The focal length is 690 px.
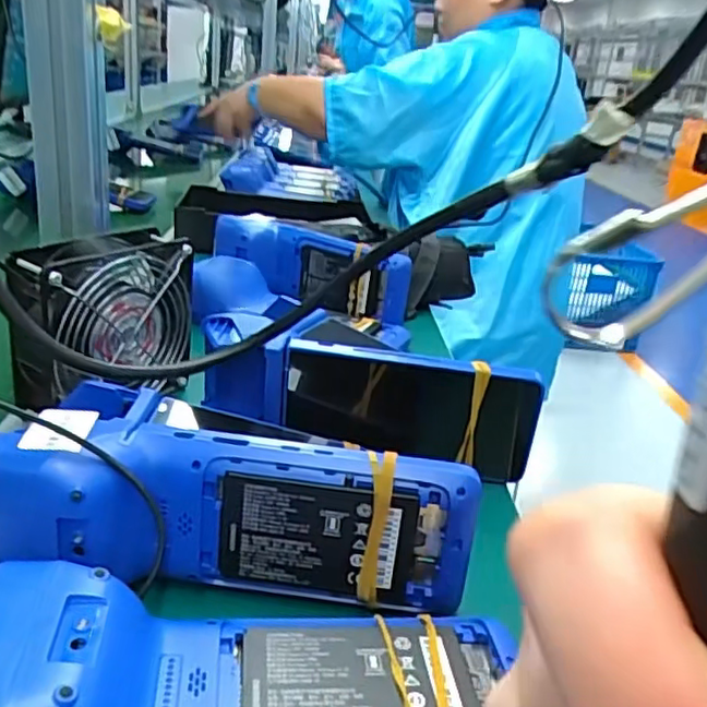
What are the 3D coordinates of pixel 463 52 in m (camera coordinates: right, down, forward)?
(0.169, -0.463, 1.069)

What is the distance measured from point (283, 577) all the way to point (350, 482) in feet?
0.198

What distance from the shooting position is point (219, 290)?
64.5 centimetres

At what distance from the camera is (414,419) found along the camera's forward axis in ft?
2.475

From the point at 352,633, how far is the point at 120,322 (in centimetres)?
26.9

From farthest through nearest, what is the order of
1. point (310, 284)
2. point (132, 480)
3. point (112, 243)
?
point (310, 284) > point (112, 243) > point (132, 480)

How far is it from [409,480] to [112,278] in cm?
24.9

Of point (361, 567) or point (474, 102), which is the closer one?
point (361, 567)

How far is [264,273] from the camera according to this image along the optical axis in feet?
2.264

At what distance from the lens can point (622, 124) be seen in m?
0.205

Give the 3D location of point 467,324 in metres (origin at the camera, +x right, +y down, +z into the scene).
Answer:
(0.183, -0.047, 1.116)

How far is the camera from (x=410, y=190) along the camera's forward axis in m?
1.112

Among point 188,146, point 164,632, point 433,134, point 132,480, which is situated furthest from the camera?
point 188,146

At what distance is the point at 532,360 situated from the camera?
1207 mm

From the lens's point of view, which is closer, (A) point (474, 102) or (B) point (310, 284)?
(B) point (310, 284)

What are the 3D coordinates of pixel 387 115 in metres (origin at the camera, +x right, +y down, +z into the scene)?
(0.052, -0.362, 1.054)

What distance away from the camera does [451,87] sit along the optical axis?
1064 millimetres

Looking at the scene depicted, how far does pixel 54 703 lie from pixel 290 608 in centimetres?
14.4

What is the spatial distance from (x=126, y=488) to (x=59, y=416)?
60mm

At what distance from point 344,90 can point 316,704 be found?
935mm

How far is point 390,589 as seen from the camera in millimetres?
334

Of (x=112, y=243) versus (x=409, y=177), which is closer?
(x=112, y=243)

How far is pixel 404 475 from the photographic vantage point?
1.038ft
